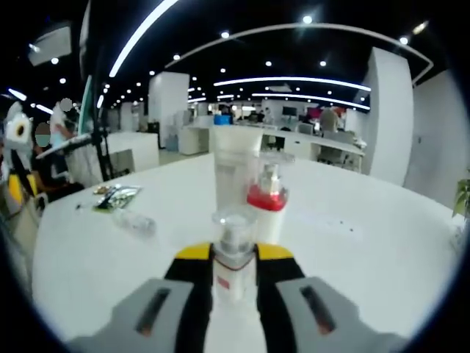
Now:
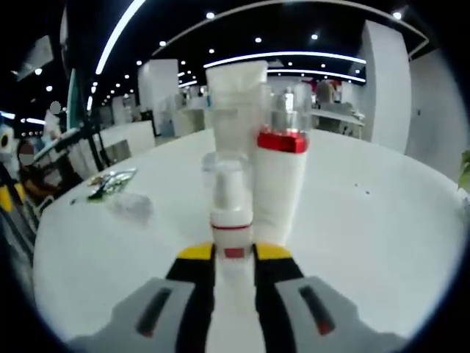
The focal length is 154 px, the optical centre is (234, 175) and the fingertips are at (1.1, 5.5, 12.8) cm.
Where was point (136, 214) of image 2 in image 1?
[141, 232]
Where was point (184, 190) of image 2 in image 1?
[186, 215]
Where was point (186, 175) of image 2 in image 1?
[188, 200]
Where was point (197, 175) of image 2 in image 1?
[199, 199]
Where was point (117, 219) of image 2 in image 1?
[122, 233]
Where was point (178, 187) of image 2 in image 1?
[180, 212]
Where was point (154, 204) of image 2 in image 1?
[158, 224]
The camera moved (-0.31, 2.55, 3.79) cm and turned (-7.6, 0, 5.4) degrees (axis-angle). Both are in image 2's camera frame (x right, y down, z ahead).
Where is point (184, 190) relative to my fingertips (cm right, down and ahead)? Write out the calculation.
Match in image 1: (186, 215)
Lens distortion: small
With the camera's turn undone = (186, 215) rotated by (7.6, 0, -5.4) degrees = (190, 198)
Parallax in y = 198 - 190 = 8 px, too small to triangulate
Depth by eye ≈ 29.0 cm
Right of the camera ≈ -9.8 cm
Down from the camera ≈ 2.9 cm
From the fingertips = (right, down, depth) - fingertips = (-9.8, 2.9, 29.0) - (1.1, 5.5, 12.8) = (-10.9, -2.6, 16.2) cm
Is that point where the fingertips would close? no
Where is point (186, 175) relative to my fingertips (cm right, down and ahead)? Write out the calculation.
Match in image 1: (188, 200)
Lens distortion: small
With the camera's turn undone = (188, 200) rotated by (7.6, 0, -5.4) degrees = (190, 184)
Parallax in y = 184 - 175 = 9 px, too small to triangulate
Depth by eye ≈ 34.5 cm
Right of the camera ≈ -11.1 cm
Down from the camera ≈ 0.0 cm
From the fingertips = (right, down, depth) - fingertips = (-11.1, 0.0, 34.5) - (1.1, 5.5, 12.8) = (-12.2, -5.5, 21.7) cm
Is that point where the fingertips would close? no
